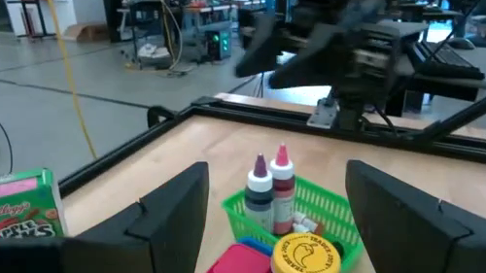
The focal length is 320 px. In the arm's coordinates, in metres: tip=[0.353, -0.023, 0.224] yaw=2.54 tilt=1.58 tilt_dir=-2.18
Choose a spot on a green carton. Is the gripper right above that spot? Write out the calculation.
Green carton: at (7, 206)
Going straight down, the gripper lands: below the image
Error right in the image: about -0.221 m
Error up in the image: about 0.140 m
Image right, in the arm's axes = (cos(yaw), sin(yaw)) = (cos(2.54), sin(2.54)) = (-0.824, 0.566)
Image up, in the arm's axes = (-sin(yaw), cos(yaw)) = (-0.566, -0.824)
Move = error right * image right + error up * image up = -0.221 * (-0.824, 0.566) + 0.140 * (-0.566, -0.824) = (0.103, -0.240) m
Goal = tip + move = (0.353, -0.023) + (0.103, -0.240) = (0.456, -0.263) m
Distance to move = sqrt(0.103^2 + (-0.240)^2) = 0.261 m
Lined up (within 0.02 m)? 0.261 >= 0.02, so no
